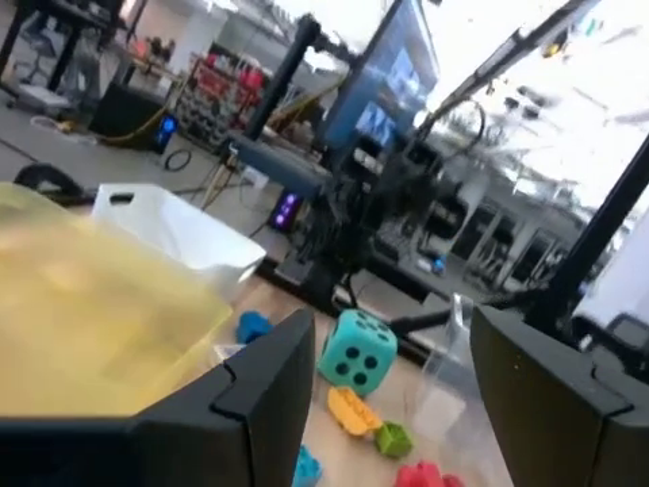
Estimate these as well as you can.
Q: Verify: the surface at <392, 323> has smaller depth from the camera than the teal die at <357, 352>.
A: Nope
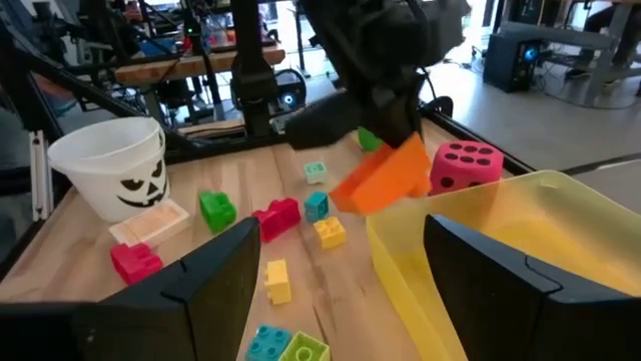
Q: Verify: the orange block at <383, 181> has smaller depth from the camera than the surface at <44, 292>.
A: Yep
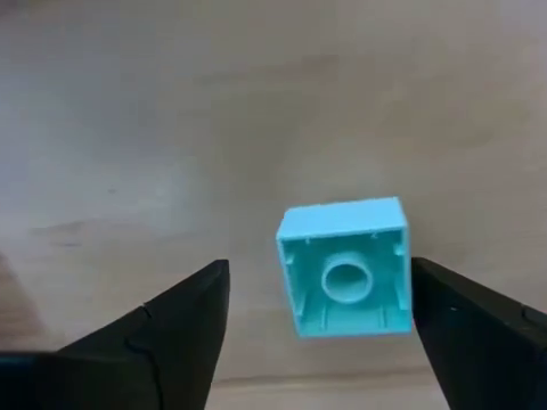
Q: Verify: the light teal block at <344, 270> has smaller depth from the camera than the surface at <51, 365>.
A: Nope
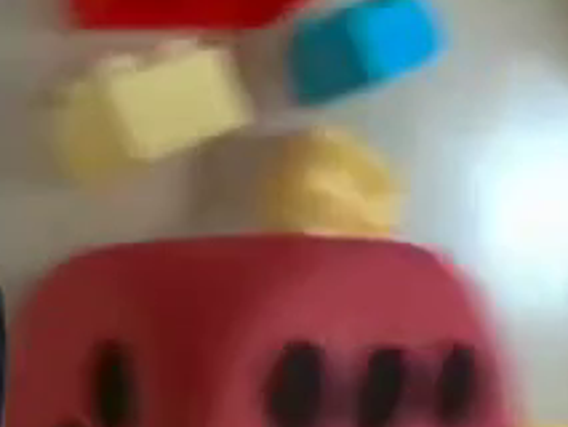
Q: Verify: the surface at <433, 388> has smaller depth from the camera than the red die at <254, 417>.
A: Nope
